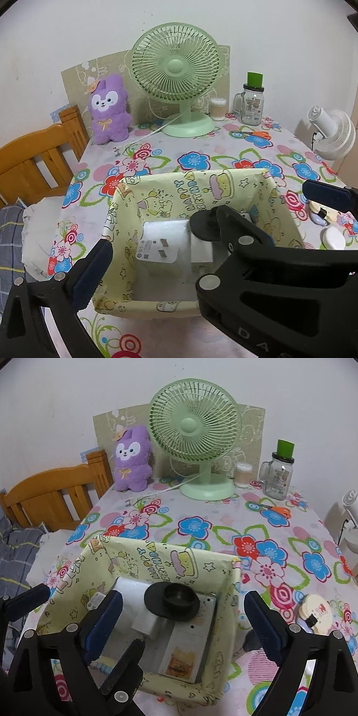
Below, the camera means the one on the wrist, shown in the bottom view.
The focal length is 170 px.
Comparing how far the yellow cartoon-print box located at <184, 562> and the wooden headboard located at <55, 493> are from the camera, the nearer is the yellow cartoon-print box.
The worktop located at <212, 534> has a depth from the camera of 353 millimetres.
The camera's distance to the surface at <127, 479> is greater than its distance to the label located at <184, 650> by 338 millimetres.
